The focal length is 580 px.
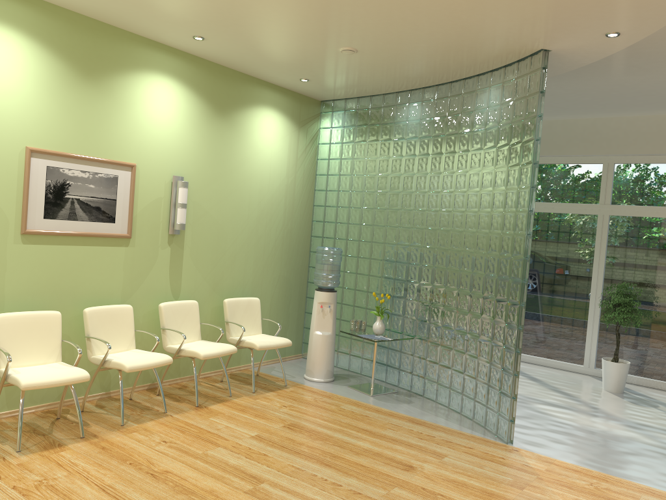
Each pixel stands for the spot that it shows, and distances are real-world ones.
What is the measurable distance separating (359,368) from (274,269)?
5.16 feet

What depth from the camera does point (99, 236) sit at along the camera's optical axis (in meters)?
5.13

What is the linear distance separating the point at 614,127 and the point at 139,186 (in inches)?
240

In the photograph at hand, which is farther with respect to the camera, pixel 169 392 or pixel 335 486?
pixel 169 392

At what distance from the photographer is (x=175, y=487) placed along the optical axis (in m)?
3.67

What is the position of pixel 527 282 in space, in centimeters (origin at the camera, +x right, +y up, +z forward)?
(165, -27, 490)

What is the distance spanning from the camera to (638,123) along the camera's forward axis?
7.52 m

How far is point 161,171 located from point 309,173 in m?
2.27

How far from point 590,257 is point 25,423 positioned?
700 cm

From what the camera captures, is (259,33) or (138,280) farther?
(138,280)

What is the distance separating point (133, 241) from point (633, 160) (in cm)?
636

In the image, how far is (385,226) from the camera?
22.1 ft

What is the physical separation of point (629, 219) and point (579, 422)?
326 centimetres

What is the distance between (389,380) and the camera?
660 cm

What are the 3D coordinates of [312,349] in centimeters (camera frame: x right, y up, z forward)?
(-23, -111, 648)

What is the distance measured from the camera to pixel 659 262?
7455mm

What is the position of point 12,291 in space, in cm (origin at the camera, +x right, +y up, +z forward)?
(-256, -33, 460)

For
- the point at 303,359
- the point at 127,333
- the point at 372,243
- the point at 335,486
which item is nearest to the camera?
the point at 335,486

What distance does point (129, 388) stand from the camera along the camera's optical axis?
5.53 metres

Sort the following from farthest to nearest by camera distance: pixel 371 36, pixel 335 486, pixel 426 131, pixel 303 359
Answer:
1. pixel 303 359
2. pixel 426 131
3. pixel 371 36
4. pixel 335 486

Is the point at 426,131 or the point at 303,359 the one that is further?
the point at 303,359

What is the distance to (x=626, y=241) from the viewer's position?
769 cm

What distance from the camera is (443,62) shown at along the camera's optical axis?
17.7ft
